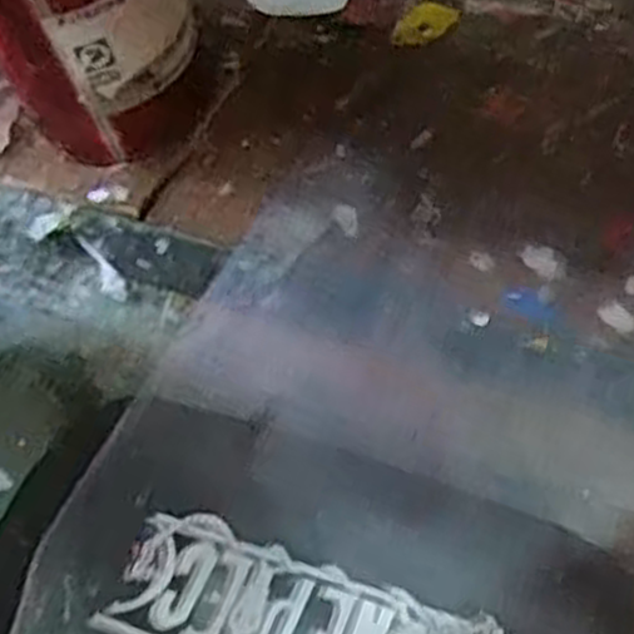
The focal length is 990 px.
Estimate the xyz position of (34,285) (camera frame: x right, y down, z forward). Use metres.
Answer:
(-0.150, -0.019, 0.566)

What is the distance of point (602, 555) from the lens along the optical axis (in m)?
0.421

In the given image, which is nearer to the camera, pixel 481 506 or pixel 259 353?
pixel 481 506

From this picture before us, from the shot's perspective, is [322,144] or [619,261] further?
[322,144]

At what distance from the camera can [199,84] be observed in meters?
0.626

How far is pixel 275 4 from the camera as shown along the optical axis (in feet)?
2.160

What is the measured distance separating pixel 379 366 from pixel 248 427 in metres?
0.068

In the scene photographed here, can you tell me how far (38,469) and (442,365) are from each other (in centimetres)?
19.8

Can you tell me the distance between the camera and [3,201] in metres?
0.602

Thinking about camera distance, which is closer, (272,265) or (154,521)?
(154,521)

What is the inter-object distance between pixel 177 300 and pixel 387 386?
0.415 feet

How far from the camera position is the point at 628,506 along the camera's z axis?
1.406 feet

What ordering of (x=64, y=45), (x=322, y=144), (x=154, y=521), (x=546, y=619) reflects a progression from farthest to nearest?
(x=322, y=144), (x=64, y=45), (x=154, y=521), (x=546, y=619)

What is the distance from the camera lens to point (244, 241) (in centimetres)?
55.3

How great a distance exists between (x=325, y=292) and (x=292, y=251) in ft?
0.111

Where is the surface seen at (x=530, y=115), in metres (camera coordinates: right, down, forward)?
(0.125, -0.118, 0.564)

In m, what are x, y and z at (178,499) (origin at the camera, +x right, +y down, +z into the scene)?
(-0.061, 0.082, 0.477)

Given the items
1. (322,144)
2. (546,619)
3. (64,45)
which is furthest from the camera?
(322,144)

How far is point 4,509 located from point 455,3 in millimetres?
385

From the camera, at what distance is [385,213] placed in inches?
21.41

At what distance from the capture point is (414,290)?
1.689 ft

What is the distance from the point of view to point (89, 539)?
47.6cm

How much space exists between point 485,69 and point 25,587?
0.370 metres
